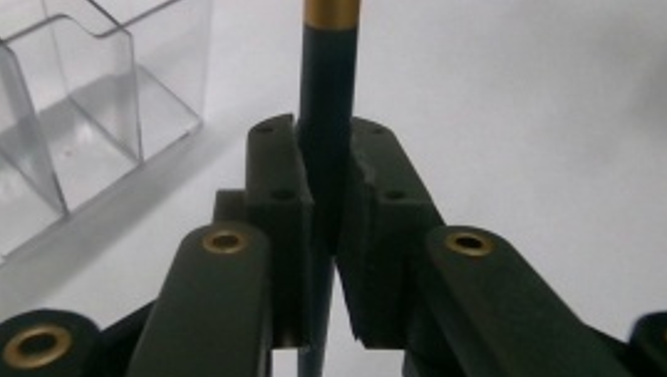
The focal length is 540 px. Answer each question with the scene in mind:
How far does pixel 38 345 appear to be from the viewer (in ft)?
0.202

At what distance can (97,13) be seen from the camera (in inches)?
7.33

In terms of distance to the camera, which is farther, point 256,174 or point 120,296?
point 120,296

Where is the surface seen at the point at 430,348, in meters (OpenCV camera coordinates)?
(0.015, 0.024, 0.082)

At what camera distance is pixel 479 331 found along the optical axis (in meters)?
0.064

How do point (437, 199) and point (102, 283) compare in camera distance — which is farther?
point (437, 199)

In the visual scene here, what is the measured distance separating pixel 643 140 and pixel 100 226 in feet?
1.041

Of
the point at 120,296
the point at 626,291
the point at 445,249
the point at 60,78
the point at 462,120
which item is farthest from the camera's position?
the point at 462,120

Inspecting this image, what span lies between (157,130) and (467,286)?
198mm

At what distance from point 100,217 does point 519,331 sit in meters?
0.208

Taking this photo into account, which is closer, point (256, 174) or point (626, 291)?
point (256, 174)

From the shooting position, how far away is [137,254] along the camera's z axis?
22.5 centimetres

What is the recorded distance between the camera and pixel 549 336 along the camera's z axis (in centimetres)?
6.4

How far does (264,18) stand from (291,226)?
0.269m

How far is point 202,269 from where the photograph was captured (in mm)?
72

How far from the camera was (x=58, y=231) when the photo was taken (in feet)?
0.725

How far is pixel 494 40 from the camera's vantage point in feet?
1.205

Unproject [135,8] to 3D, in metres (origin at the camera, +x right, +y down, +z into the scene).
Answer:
(-0.091, -0.082, 0.242)

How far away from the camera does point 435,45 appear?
35.1cm

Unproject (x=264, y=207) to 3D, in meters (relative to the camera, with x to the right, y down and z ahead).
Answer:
(-0.011, 0.003, 0.084)

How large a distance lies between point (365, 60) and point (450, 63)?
0.055 m

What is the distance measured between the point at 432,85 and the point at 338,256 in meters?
0.242

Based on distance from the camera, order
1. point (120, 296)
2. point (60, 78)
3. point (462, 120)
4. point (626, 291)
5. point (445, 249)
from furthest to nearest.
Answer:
point (462, 120), point (626, 291), point (120, 296), point (60, 78), point (445, 249)
